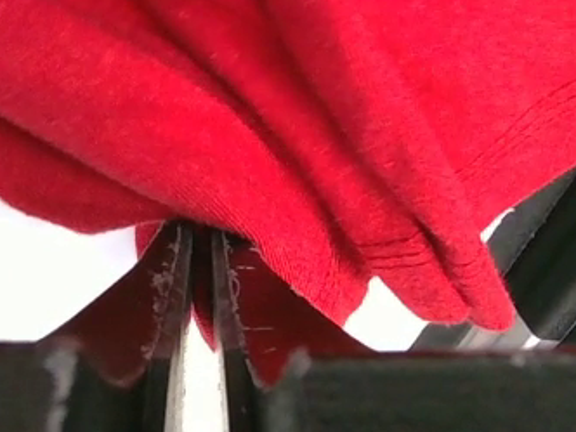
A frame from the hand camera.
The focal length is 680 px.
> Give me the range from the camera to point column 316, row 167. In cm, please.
14 cm
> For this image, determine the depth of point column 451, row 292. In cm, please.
16 cm
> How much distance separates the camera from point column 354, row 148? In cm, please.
14 cm
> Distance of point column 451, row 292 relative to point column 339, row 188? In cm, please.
4 cm
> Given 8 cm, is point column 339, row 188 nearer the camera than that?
no
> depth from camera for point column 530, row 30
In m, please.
0.14 m
